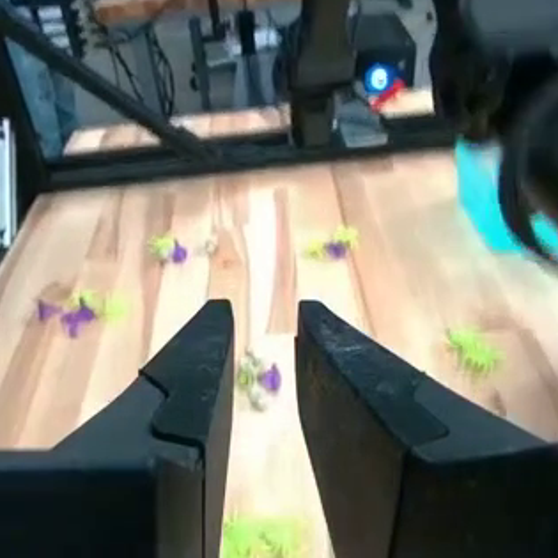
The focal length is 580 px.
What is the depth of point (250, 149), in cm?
71.4
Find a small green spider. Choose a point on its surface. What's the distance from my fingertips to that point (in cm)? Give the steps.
Where the fingertips would meet: at (275, 334), depth: about 10.9 cm
Small green spider: at (480, 356), depth: about 43.0 cm
Forward = object depth - fingertip depth = 43.0 - 10.9 = 32.1 cm
Right of the fingertips: about 18.5 cm
Down from the fingertips: about 7.2 cm
Distance = sqrt(forward^2 + right^2 + down^2) = sqrt(32.1^2 + 18.5^2 + 7.2^2) = 37.7 cm
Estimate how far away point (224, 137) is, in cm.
75.7
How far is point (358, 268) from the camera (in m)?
0.536
